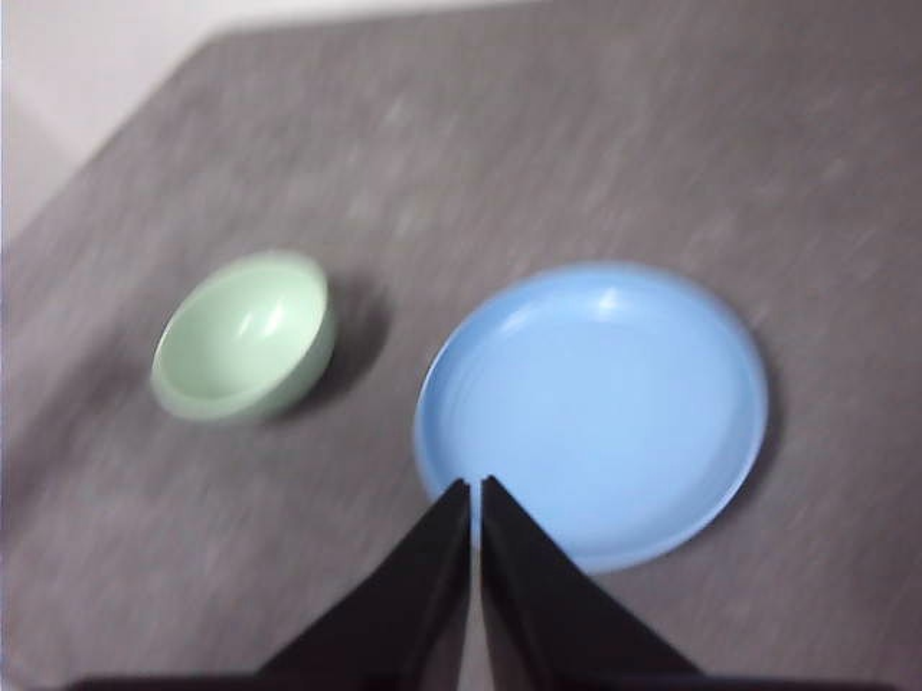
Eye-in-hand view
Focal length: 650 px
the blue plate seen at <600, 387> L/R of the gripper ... right
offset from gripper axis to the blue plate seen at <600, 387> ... 0.079 metres to the right, then 0.101 metres down
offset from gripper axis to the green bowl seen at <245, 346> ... 0.182 metres to the left, then 0.118 metres down
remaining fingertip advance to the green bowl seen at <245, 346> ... 0.381 metres
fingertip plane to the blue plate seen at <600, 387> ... 0.264 metres
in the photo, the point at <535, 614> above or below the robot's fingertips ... below
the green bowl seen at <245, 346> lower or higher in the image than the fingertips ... higher
